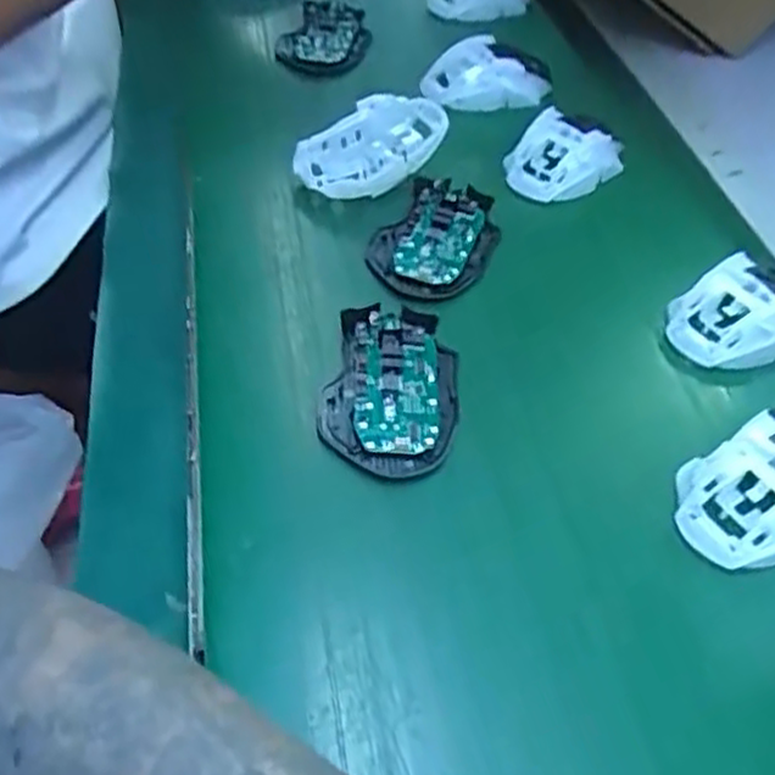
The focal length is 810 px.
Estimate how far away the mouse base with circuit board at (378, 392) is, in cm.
44.7
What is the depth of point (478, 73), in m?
0.66
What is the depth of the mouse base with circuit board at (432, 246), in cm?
53.7
